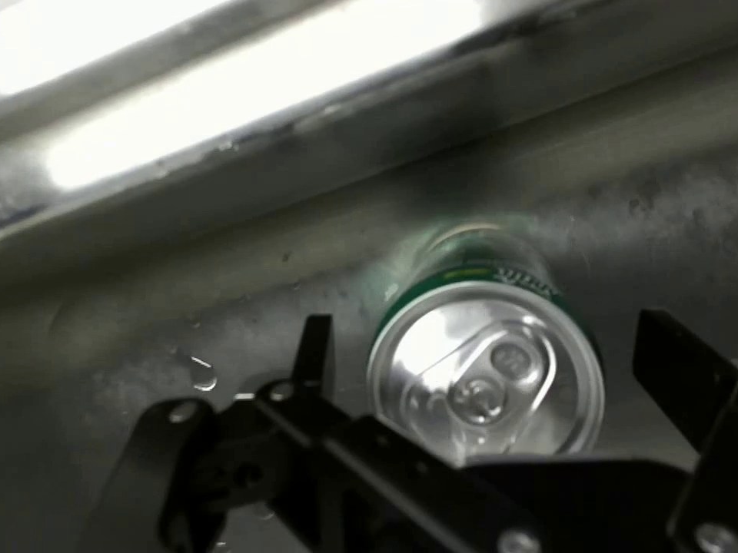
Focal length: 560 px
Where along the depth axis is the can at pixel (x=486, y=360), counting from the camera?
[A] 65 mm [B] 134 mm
B
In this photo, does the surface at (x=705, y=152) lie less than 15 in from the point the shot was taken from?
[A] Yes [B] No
A
